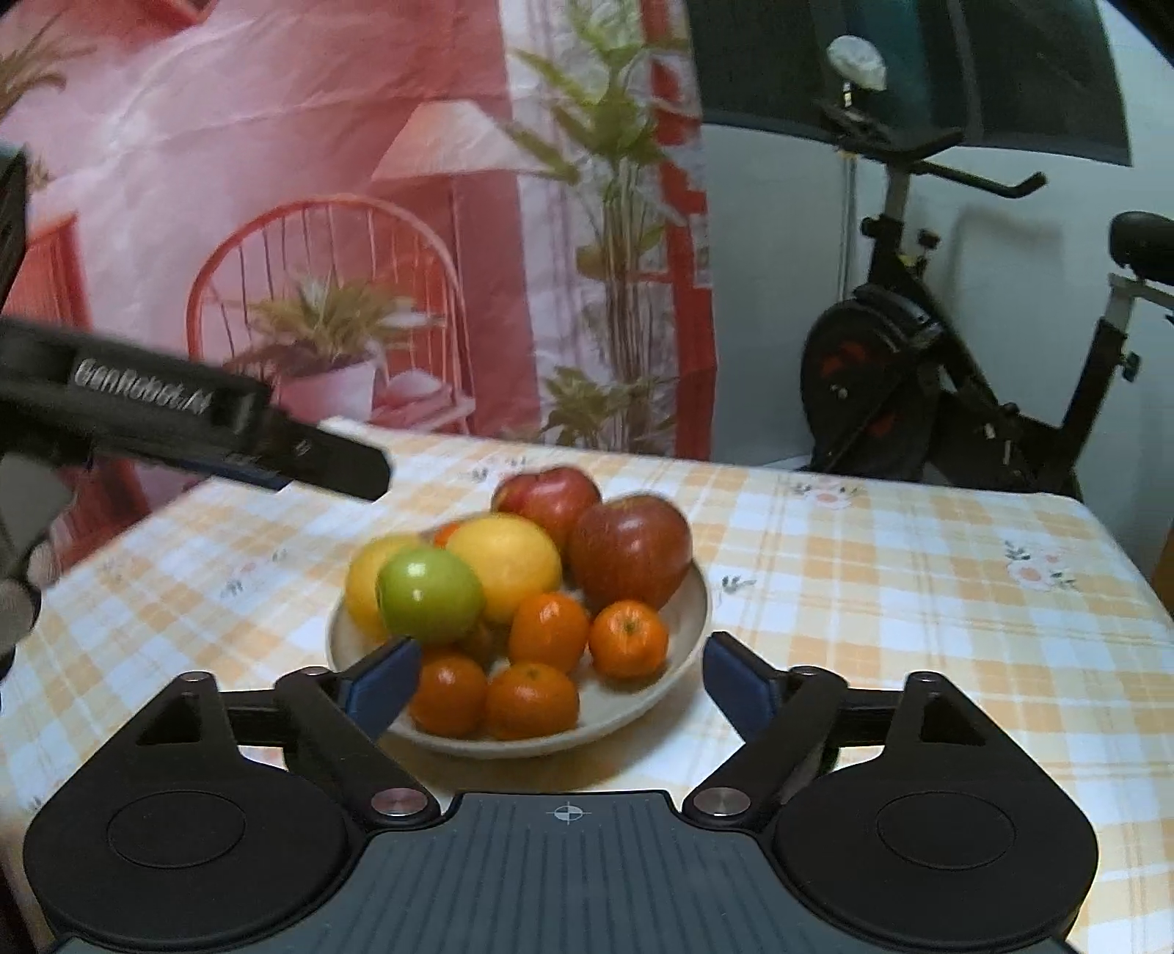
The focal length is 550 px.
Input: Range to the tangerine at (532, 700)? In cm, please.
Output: 20.6 cm
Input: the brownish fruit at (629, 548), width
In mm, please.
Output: 62 mm
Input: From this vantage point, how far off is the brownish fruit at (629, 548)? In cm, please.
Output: 25.7 cm
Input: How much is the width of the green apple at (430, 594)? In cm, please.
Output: 4.6 cm
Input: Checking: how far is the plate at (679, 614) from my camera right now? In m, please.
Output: 0.265 m
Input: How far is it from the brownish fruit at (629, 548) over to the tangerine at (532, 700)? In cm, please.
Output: 8.7 cm
